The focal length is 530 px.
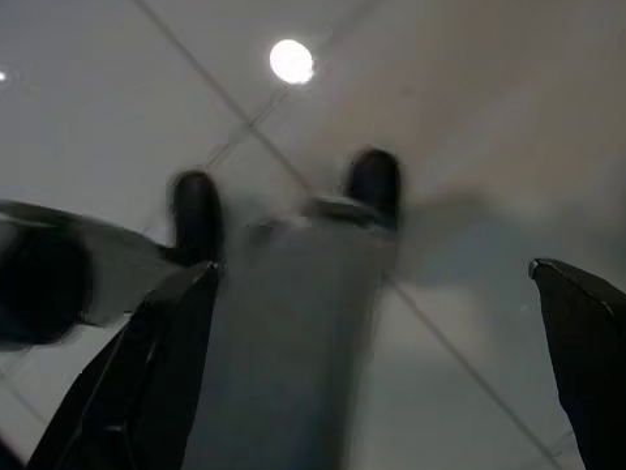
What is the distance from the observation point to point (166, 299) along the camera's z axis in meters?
0.09

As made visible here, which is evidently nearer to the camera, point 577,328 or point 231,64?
point 577,328

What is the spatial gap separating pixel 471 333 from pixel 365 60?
351 mm

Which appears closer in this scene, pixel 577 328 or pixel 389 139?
pixel 577 328

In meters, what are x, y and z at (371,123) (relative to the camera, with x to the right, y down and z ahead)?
(0.069, -0.134, 0.628)

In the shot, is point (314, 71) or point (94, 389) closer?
point (94, 389)

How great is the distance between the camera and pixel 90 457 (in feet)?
0.23

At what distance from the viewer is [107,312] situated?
43.7 cm

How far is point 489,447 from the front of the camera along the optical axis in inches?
26.30

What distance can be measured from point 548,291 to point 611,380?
0.03 m

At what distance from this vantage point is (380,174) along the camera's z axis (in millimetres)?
601

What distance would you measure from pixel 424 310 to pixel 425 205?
12.8 cm

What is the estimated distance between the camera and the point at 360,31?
615mm

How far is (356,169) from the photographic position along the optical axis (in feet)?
2.01

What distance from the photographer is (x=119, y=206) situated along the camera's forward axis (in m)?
0.72

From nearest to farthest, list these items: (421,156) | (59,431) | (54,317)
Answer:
(59,431), (54,317), (421,156)

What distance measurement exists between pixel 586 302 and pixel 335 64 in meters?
0.58

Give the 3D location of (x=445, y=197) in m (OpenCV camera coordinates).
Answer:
(0.156, -0.045, 0.625)

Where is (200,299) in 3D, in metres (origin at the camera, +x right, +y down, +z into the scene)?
(-0.021, 0.012, 0.100)

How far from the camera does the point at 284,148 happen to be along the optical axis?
65.7cm

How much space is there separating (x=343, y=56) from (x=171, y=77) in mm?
226

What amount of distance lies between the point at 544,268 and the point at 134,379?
82 mm

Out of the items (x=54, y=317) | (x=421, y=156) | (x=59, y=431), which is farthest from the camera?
(x=421, y=156)
